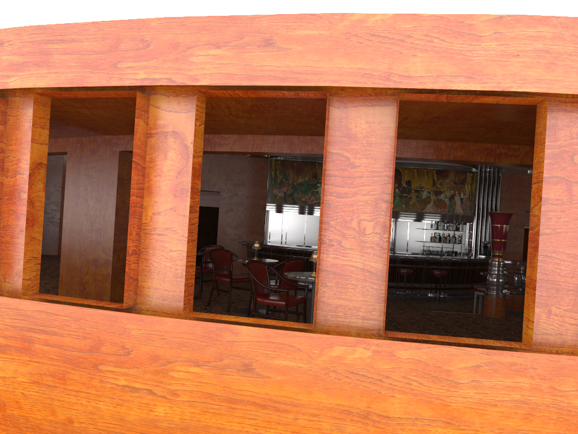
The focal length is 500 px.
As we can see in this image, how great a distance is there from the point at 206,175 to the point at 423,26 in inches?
478

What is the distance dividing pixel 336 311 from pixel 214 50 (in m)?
1.80

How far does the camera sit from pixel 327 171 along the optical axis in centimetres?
318

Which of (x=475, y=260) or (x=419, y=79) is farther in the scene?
(x=475, y=260)

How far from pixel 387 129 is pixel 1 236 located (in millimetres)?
2977

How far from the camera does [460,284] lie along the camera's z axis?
12.8m

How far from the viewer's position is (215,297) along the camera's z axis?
312 inches

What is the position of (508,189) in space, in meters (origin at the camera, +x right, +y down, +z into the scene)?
(6.47, -1.01, 14.72)

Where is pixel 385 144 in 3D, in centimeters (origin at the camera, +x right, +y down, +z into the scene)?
(60, -49, 312)

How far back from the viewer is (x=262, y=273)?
18.4ft

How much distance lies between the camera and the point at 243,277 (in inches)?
274

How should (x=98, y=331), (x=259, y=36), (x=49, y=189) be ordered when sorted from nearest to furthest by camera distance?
(x=259, y=36) → (x=98, y=331) → (x=49, y=189)

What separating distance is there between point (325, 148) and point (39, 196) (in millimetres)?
2128

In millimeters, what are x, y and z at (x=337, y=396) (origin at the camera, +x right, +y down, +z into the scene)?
(283, 1015, 2940)

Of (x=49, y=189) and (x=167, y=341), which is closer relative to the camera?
(x=167, y=341)

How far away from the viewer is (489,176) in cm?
1481

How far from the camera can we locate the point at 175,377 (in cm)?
313

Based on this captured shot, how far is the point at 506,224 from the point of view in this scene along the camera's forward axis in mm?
7716

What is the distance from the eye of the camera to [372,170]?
123 inches

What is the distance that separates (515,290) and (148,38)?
7175mm

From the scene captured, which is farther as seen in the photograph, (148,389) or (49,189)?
(49,189)

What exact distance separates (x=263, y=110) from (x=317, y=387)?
2573 millimetres

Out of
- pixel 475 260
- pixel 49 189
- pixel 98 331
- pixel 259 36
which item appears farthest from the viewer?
pixel 49 189
